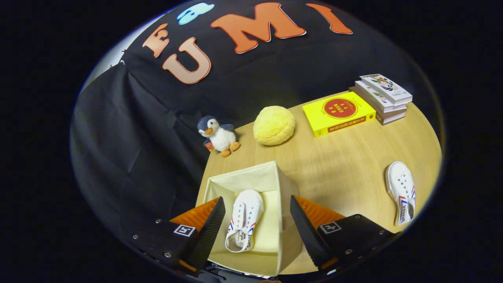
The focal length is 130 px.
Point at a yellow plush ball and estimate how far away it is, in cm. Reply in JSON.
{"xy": [275, 121], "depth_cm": 42.9}
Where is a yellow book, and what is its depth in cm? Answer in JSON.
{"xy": [341, 111], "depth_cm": 39.1}
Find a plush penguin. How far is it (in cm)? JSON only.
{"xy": [219, 133], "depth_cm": 55.6}
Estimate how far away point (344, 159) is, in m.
0.321
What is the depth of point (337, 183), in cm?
29.0
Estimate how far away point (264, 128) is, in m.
0.442
